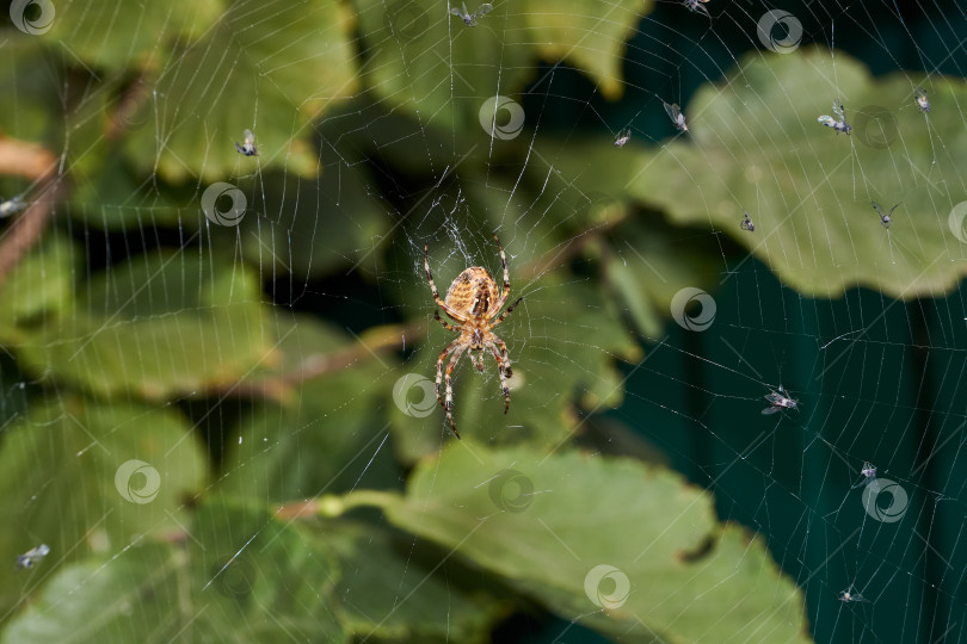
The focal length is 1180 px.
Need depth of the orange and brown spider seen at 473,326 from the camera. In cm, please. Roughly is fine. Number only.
21
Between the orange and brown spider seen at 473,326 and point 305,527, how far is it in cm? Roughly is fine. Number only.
6
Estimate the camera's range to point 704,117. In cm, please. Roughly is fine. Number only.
17
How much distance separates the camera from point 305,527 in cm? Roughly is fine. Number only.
17
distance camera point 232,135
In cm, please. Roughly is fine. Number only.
17
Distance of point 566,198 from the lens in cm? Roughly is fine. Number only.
17
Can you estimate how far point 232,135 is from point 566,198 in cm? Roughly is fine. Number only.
5
